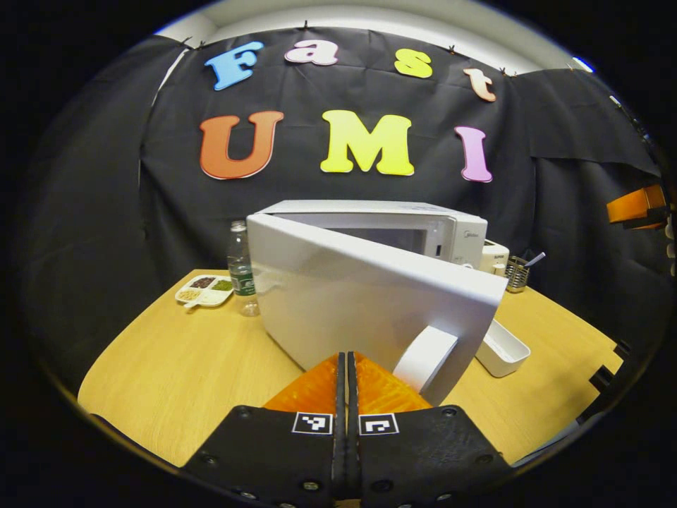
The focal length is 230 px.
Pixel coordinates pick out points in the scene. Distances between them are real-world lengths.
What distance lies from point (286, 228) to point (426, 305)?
16.1cm

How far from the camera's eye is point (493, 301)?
9.3 centimetres

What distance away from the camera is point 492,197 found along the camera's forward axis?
0.780 meters

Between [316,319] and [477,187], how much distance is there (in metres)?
0.916

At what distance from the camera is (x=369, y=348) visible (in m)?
0.164

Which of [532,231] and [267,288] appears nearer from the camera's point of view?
[267,288]

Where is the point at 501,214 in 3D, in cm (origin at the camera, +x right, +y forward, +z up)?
(71.1, 78.7, 20.0)

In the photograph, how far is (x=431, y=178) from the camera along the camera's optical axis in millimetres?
767

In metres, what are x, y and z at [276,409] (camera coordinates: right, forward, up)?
(-0.029, 0.074, -0.077)

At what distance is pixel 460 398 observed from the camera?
22.2cm

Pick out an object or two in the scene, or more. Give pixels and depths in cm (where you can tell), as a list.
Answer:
- divided snack plate (204, 289): 50.4 cm
- water bottle (242, 269)

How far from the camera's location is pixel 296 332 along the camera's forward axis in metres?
0.261

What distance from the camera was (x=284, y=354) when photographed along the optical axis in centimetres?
33.3

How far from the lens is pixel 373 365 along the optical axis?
4.65 inches

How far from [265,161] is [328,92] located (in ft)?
1.293

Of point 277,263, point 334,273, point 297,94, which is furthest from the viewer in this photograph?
point 297,94

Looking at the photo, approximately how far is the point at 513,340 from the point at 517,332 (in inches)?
3.62

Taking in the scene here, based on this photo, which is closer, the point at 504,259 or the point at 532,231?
the point at 504,259
